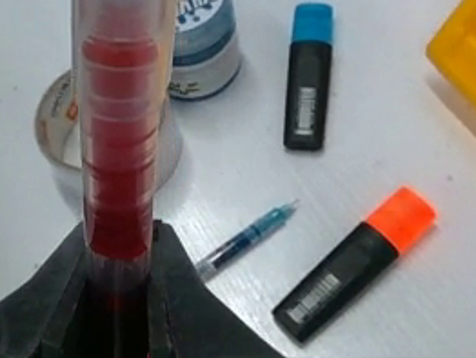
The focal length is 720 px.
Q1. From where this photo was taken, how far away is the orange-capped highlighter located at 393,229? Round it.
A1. 39 cm

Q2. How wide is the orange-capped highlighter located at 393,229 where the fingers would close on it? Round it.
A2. 3 cm

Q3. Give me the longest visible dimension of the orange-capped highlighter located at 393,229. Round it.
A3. 10 cm

